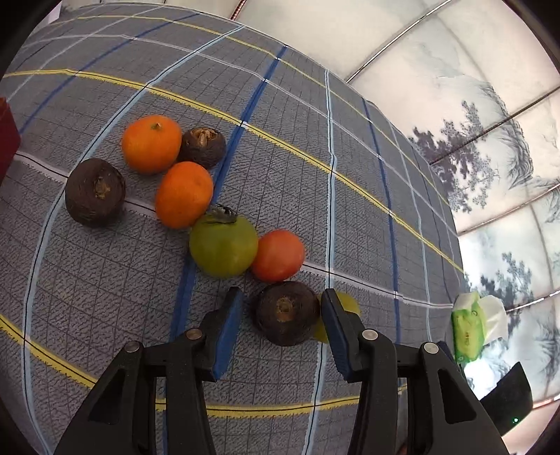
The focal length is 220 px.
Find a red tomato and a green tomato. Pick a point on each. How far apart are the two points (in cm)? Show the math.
Red tomato: at (280, 253), depth ≈ 12.1 cm
Green tomato: at (222, 244), depth ≈ 10.6 cm
Offset in the image plane ≈ 3.0 cm
Depth offset = 12.1 - 10.6 = 1.5 cm
Straight-line distance = √(offset in the image plane² + depth offset²) = √(3.0² + 1.5²) = 3.4 cm
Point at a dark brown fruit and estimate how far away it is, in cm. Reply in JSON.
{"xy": [286, 308], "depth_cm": 11.5}
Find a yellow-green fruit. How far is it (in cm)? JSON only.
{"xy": [349, 302], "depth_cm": 13.6}
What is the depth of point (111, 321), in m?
0.084
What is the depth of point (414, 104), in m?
0.587
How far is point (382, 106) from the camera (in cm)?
66.2
